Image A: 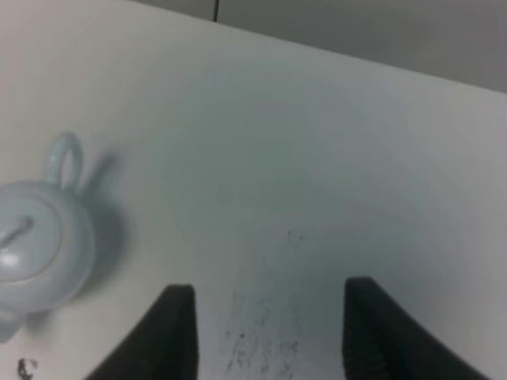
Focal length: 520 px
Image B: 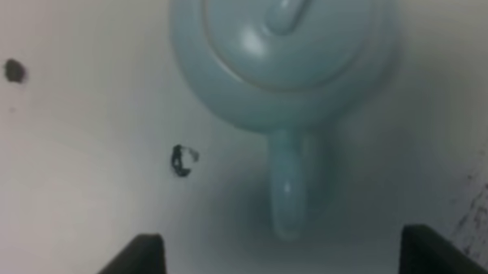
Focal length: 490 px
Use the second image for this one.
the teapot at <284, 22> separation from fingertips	0.061 m
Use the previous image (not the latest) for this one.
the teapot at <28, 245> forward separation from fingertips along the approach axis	0.132 m
